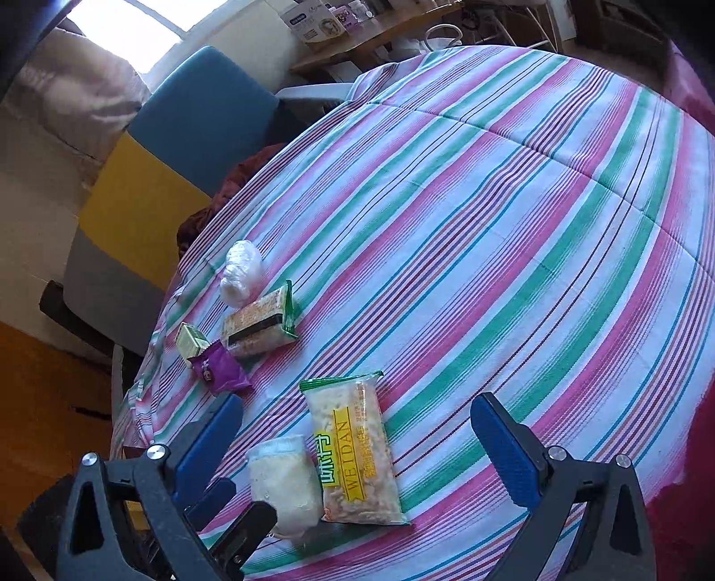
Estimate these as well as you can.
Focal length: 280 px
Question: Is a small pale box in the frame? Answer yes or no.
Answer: yes

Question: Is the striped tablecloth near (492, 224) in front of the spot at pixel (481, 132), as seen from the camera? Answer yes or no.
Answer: yes

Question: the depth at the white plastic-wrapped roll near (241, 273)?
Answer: 10.6 inches

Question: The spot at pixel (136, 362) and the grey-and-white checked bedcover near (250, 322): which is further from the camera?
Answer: not in this picture

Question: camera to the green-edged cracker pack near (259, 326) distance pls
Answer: 9.3 inches

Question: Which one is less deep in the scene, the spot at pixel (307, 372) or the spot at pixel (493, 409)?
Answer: the spot at pixel (493, 409)

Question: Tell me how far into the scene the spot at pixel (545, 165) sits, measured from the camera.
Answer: 6.3 inches

